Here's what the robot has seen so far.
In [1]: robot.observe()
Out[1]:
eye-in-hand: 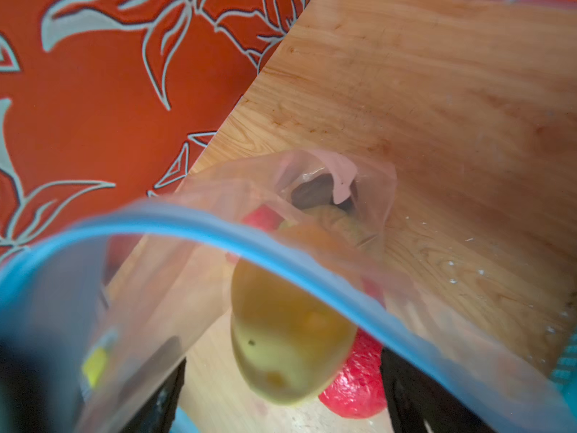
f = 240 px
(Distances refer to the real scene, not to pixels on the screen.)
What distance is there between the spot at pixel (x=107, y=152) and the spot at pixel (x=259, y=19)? 37.2 centimetres
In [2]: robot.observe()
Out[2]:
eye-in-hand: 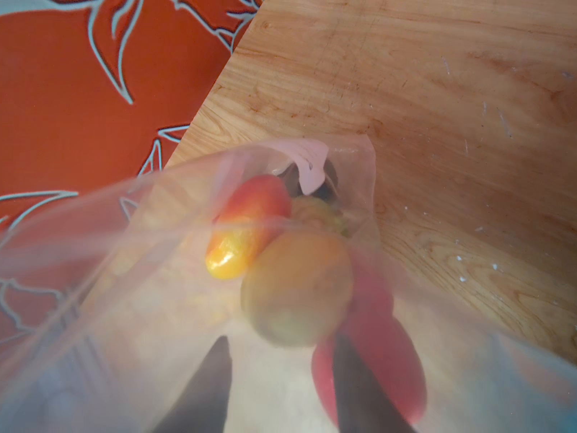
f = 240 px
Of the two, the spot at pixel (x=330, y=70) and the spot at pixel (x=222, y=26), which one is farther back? the spot at pixel (x=222, y=26)
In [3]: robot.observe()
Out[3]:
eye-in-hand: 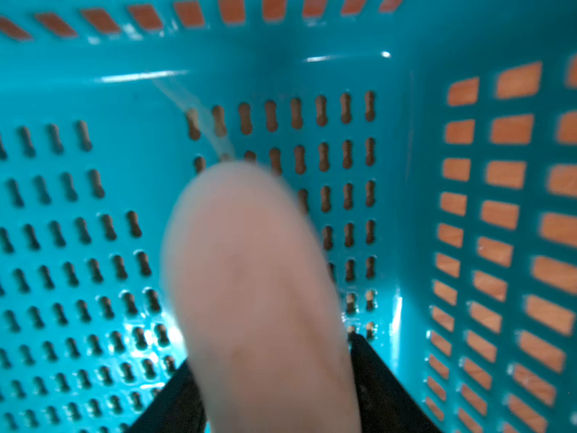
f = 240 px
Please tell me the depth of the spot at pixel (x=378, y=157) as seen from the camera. 9.3 centimetres
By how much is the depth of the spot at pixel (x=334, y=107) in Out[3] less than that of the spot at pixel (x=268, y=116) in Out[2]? 27.2 centimetres
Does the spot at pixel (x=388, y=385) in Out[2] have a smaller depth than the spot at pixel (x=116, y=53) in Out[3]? no
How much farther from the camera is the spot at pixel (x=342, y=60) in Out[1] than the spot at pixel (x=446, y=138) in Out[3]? 32.5 centimetres
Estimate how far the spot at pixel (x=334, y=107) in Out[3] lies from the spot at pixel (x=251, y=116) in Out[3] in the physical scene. 3.0 centimetres
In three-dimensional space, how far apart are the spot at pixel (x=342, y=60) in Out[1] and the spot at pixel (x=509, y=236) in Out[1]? 33.5 centimetres
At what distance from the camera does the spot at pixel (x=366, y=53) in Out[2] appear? 32.0 centimetres
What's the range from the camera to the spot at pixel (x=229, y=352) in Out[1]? 33.8 centimetres
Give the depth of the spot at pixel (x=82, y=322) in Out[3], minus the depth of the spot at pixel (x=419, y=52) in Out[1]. -25.9 centimetres
